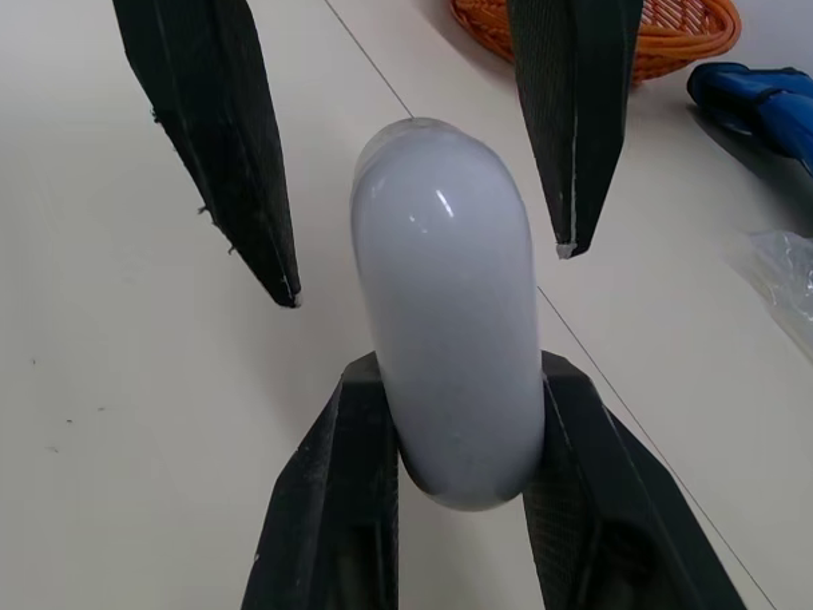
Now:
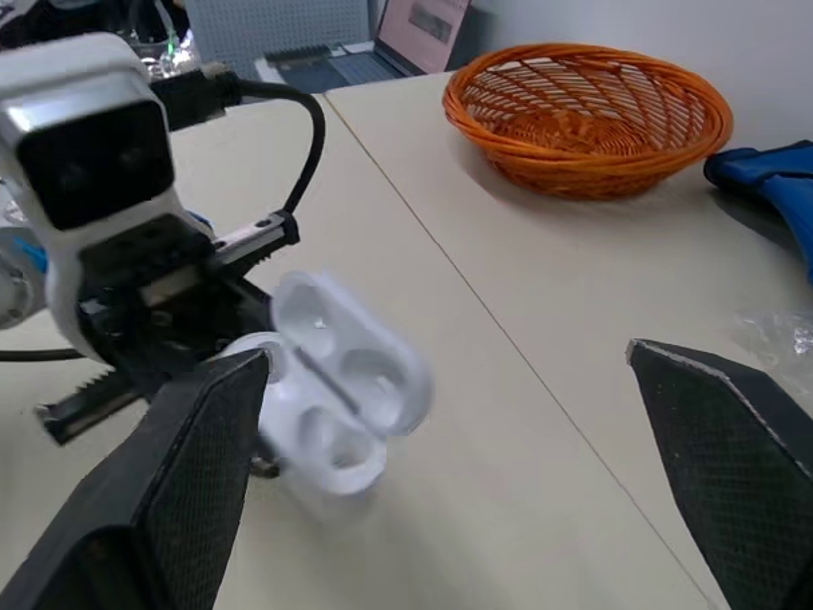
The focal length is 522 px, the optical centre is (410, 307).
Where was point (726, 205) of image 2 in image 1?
[707, 126]
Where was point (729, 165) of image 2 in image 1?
[724, 76]
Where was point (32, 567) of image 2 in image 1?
on the gripper
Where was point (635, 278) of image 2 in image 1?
[627, 183]
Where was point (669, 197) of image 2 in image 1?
[653, 103]
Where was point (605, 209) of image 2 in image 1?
hidden
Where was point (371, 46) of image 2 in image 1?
out of view
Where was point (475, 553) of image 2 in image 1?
hidden
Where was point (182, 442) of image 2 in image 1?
on the gripper
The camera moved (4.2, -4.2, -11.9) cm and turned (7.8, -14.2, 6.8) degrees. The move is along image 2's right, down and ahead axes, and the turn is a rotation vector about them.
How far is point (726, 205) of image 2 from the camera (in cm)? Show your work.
In image 1: (707, 126)
Lens distortion: small
Corrected for the turn = (707, 126) rotated by (-7.8, 14.2, -6.8) degrees = (865, 130)
Disparity in x = 865 − 726 = 139 px
Pixels from centre = 865 − 410 = 455 px
Depth = (focal length × move right − pixels from centre × move ahead) / disparity = (522 × 4.2 − 455 × (-11.9)) / 139 = (2192.4 − (-5414.5)) / 139 = 7606.9 / 139 = 54.7 cm
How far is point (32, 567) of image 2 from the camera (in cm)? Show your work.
In image 1: it moves with the camera, so can't triangulate
Depth ≈ 5.3 cm
